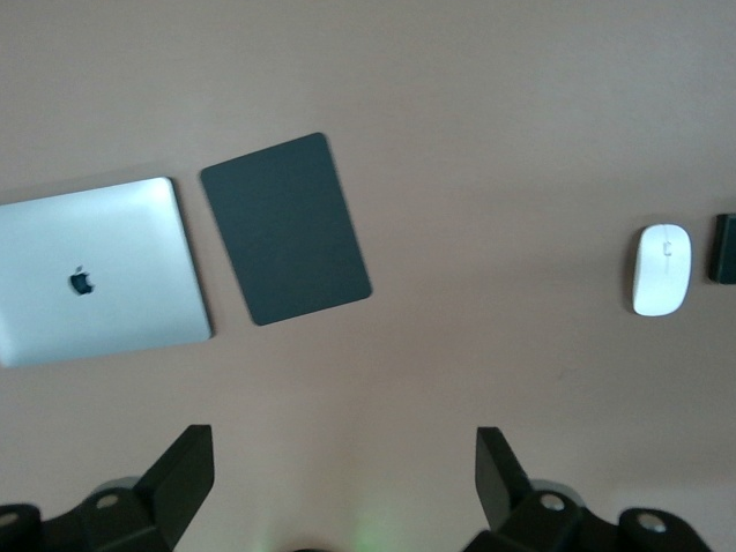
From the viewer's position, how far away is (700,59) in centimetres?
48.5

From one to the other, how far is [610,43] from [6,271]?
77.9 centimetres

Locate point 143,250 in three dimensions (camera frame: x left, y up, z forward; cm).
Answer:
(27.9, 3.2, 55.8)

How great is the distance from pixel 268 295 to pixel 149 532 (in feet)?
1.63

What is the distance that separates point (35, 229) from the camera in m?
0.56

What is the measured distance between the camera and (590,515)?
0.347 ft

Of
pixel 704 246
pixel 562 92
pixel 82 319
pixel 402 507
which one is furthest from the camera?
pixel 402 507

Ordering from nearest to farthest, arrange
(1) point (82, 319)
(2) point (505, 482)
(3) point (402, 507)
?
(2) point (505, 482)
(1) point (82, 319)
(3) point (402, 507)

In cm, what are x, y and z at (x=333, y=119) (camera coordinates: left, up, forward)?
(4.0, 18.1, 52.0)

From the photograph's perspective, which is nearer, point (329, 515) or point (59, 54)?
point (59, 54)

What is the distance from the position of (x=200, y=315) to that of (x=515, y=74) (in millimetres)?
477

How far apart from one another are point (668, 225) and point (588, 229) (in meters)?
0.09

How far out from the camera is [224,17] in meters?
0.50

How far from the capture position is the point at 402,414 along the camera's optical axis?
60.9 cm

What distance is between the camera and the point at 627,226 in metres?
0.53

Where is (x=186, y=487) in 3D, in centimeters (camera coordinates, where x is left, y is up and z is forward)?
(5.3, -6.2, 12.9)

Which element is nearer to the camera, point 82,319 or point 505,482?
point 505,482

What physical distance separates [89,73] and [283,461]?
553 millimetres

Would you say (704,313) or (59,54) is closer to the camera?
(59,54)

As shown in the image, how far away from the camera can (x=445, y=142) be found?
1.706 ft

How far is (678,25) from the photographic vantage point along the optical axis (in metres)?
0.48

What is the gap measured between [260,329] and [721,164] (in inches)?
23.19

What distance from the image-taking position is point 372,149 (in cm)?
52.6
